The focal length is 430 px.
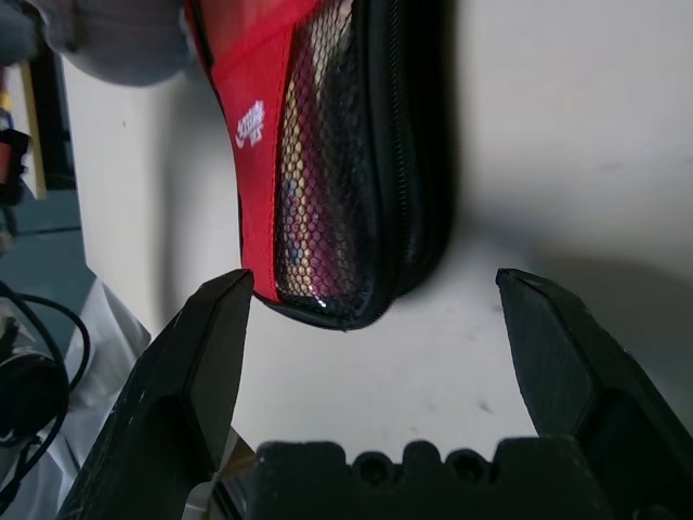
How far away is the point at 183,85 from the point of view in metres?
0.299

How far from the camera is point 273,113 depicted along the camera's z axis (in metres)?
0.171

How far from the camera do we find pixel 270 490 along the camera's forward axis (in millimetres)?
56

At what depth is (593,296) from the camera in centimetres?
11.1

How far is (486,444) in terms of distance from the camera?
0.141 meters

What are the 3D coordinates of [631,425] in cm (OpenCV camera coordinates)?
(5.0, 2.8, 7.2)

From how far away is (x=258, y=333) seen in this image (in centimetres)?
25.9

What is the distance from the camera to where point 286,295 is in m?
0.182

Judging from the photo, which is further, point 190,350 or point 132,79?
point 132,79

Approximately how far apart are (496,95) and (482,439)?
0.110 m

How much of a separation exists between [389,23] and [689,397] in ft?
0.425

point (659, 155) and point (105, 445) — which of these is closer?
point (105, 445)

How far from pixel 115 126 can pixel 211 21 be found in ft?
0.914

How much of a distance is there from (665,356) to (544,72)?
77mm

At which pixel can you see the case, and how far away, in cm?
(325,163), 15.4 cm

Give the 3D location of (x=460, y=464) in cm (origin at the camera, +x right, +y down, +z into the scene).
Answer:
(1.8, 3.0, 6.2)

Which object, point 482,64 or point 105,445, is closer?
point 105,445

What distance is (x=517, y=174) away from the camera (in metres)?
0.122
